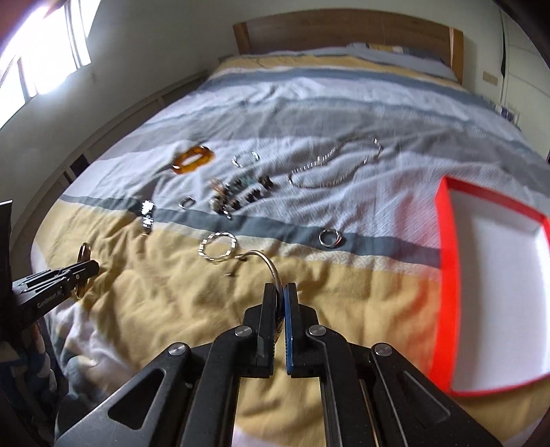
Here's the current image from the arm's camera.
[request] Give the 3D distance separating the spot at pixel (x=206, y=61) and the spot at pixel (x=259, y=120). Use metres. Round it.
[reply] 1.94 m.
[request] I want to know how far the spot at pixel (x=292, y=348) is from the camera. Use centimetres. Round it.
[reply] 7 cm.
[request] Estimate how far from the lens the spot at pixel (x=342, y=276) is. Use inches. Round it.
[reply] 7 in.
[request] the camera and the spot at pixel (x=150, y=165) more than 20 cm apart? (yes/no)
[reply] Yes.
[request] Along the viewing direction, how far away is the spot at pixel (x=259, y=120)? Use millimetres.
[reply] 401 mm.
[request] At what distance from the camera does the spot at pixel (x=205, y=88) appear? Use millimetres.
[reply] 942 mm.
